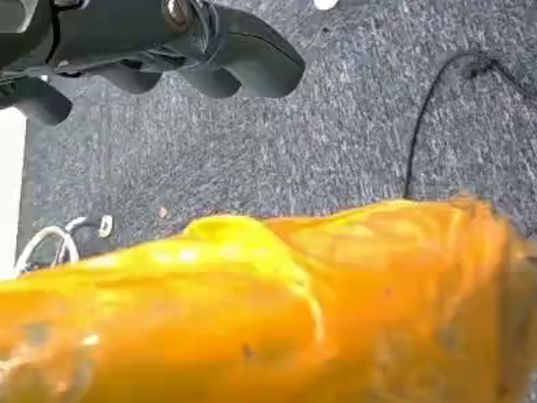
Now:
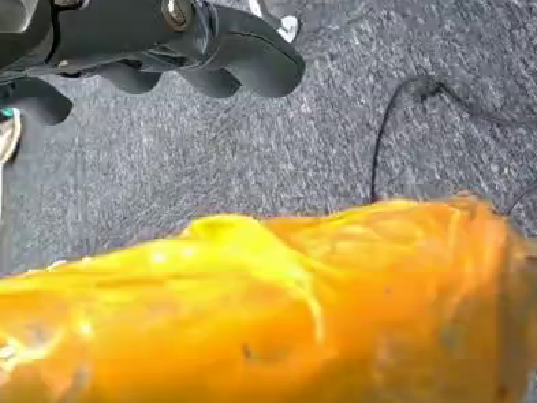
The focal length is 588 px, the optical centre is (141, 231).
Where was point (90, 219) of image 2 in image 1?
[113, 176]
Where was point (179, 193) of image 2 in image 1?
[206, 157]
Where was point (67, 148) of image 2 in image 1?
[93, 101]
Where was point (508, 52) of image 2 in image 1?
out of view
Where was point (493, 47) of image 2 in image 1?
out of view
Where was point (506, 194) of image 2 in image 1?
out of view
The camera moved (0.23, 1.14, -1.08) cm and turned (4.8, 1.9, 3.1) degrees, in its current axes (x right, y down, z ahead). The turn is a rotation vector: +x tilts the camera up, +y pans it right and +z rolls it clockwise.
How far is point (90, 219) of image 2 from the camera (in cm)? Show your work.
Match in image 1: (113, 176)
Lens distortion: small
With the camera's turn undone = (113, 176) rotated by (-4.8, -1.9, -3.1) degrees = (92, 227)
Shift in y = 227 - 219 = 8 px, too small to triangulate
Estimated depth ≈ 68.1 cm
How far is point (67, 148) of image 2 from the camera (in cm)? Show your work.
Match in image 1: (93, 101)
Lens distortion: small
With the camera's turn undone = (93, 101) rotated by (-4.8, -1.9, -3.1) degrees = (69, 155)
Shift in y = 155 - 148 = 7 px, too small to triangulate
Estimated depth ≈ 74.5 cm
